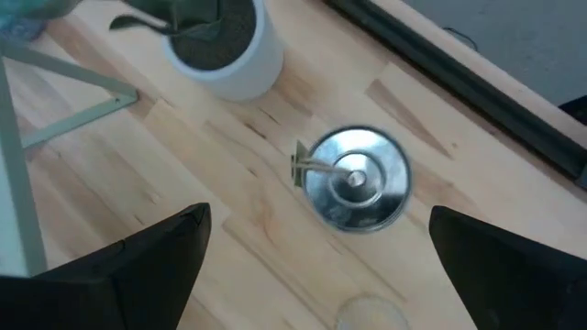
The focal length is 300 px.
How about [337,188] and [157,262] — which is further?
[337,188]

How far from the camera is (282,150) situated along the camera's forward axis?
316mm

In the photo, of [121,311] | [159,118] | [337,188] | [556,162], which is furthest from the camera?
[159,118]

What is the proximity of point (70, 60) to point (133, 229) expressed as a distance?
23.0 cm

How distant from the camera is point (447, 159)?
28.9 cm

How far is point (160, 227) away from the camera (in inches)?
3.26

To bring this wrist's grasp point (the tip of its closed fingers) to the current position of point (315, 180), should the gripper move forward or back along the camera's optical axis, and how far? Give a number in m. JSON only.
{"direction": "forward", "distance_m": 0.106}

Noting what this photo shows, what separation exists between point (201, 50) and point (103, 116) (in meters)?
0.18

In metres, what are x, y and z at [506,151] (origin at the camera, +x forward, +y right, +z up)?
(0.281, 0.204, 0.014)

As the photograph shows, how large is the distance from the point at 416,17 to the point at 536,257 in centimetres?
29.9

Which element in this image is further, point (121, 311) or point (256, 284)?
point (256, 284)

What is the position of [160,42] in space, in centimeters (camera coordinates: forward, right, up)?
(35.2, -15.7, 14.7)

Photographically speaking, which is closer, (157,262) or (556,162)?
(157,262)

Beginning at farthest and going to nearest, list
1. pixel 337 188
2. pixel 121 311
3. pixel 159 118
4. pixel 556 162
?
pixel 159 118, pixel 556 162, pixel 337 188, pixel 121 311

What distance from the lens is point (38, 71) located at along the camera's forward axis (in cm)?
37.2

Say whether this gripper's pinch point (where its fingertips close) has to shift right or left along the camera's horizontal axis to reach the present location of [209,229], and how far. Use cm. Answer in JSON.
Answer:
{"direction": "left", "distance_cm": 4.1}

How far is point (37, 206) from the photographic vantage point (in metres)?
0.36

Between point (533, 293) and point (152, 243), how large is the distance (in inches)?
3.50

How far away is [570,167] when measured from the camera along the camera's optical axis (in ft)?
0.88

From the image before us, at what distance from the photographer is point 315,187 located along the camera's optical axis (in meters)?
0.21

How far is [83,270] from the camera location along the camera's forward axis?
60 millimetres

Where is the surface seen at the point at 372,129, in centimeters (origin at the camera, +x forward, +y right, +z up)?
(21.4, 5.8, 2.6)

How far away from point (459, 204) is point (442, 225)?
8.53 inches

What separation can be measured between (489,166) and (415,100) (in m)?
0.09

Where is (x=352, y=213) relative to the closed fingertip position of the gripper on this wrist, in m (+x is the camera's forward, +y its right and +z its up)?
(0.103, 0.032, -0.015)

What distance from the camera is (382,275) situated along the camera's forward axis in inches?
11.44

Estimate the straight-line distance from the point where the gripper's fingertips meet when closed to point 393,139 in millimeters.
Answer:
125
